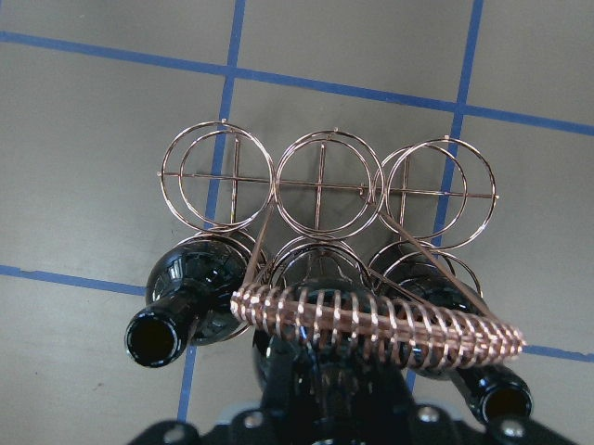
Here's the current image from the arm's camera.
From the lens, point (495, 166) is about 44.4 cm away.
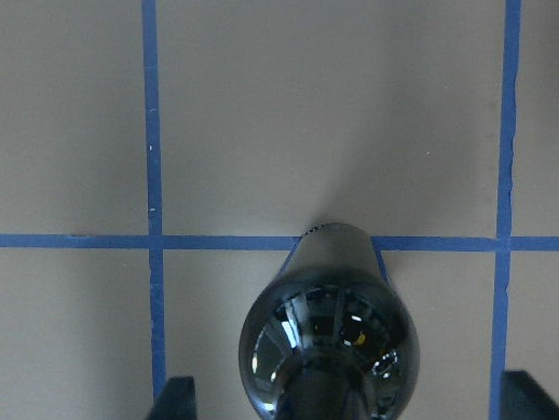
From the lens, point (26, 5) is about 35.9 cm away.
